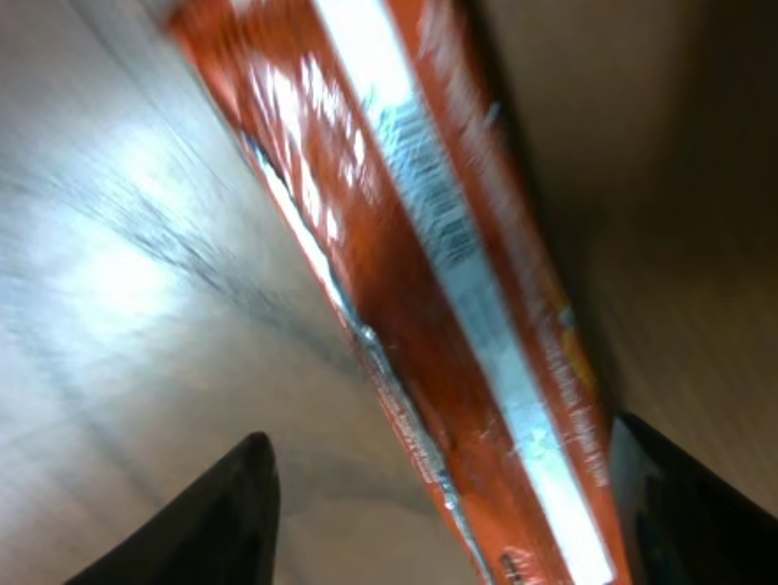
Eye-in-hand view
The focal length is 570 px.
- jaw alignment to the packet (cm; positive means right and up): [-2, +7]
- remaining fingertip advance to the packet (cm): 3
